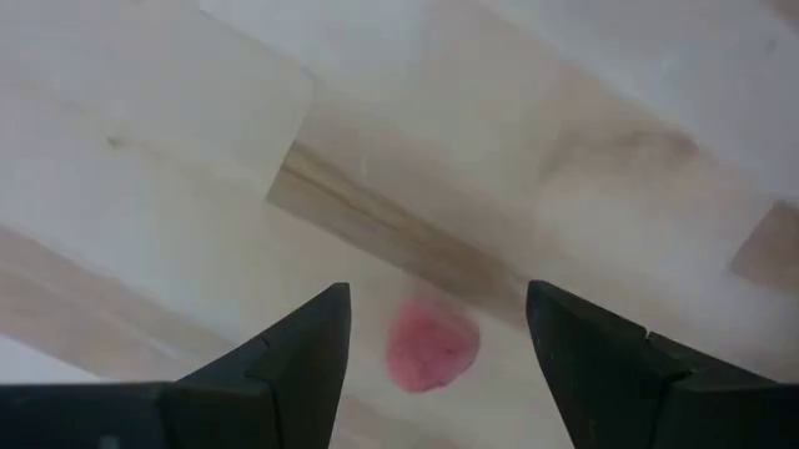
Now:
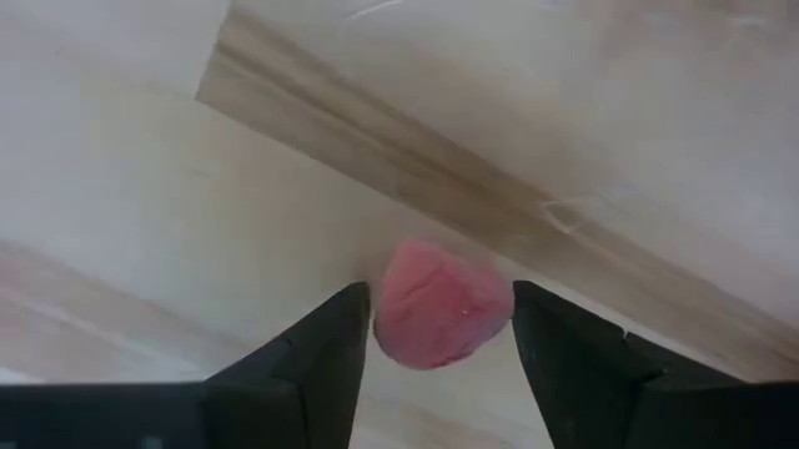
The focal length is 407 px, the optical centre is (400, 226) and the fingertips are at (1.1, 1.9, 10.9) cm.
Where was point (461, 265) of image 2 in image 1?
[446, 316]
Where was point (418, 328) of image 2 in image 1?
[411, 361]
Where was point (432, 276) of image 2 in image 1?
[424, 324]
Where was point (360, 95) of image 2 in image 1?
[378, 198]
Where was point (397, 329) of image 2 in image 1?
[396, 362]
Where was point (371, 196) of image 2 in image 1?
[382, 265]
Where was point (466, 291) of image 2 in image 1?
[449, 335]
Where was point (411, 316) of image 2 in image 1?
[406, 352]
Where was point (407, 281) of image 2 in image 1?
[405, 326]
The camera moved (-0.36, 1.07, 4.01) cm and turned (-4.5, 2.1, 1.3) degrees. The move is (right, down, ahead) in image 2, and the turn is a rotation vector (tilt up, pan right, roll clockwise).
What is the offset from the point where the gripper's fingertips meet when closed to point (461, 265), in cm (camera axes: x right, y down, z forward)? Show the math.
Match in image 1: (446, 316)
Lens distortion: small
Without the rotation = (446, 316) rotated by (4.5, -2.1, -1.3) degrees = (432, 282)
Disparity in x = 432 - 461 = -29 px
Pixels from centre = 432 - 400 = 32 px
Depth = (focal length * move right - pixels from centre * move ahead) / disparity = (407 * (-0.36) - 32 * 4.01) / (-29) = (-146.52 - 128.32) / (-29) = -274.84 / (-29) = 9.5 cm
Right of the camera = (x - centre x) * depth / focal length = (461 - 400) * 9.5 / 407 = 1.4 cm
Down from the camera = (y - centre y) * depth / focal length = (265 - 226) * 9.5 / 407 = 0.9 cm
From the fingertips = (right, down, depth) - fingertips = (1.4, 0.9, 9.5) - (1.1, 1.9, 10.9) = (0.3, -1.0, -1.4) cm
Is that point where the fingertips would close? maybe
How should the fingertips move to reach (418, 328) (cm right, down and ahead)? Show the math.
Match in image 1: (411, 361)
Lens distortion: small, but there's too little parallax to triangulate reliably
Depth ~ 9.5 cm
Right of the camera = (x - centre x) * depth / focal length = (418 - 400) * 9.5 / 407 = 0.4 cm
Down from the camera = (y - centre y) * depth / focal length = (328 - 226) * 9.5 / 407 = 2.4 cm
From the fingertips = (right, down, depth) - fingertips = (0.4, 2.4, 9.5) - (1.1, 1.9, 10.9) = (-0.7, 0.5, -1.4) cm
Is that point where the fingertips would close? yes
